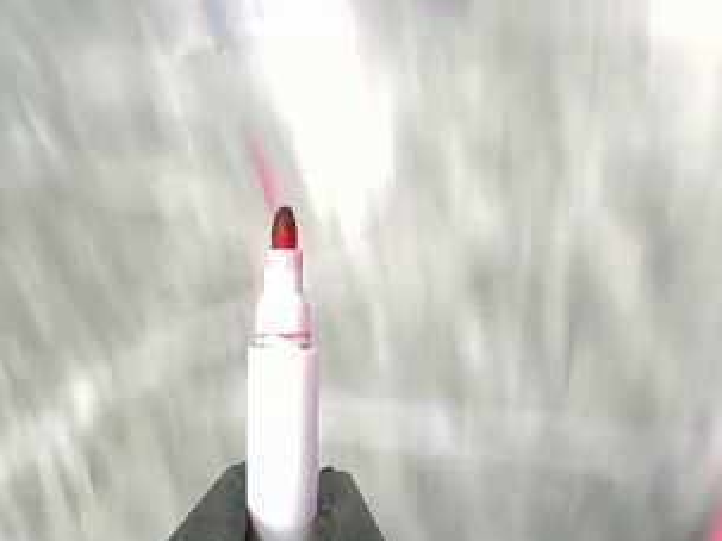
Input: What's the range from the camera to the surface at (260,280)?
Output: 23.8cm
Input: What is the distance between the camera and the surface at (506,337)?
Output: 22.4cm
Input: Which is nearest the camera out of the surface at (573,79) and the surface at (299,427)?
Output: The surface at (299,427)
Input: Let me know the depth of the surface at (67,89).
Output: 25.6cm
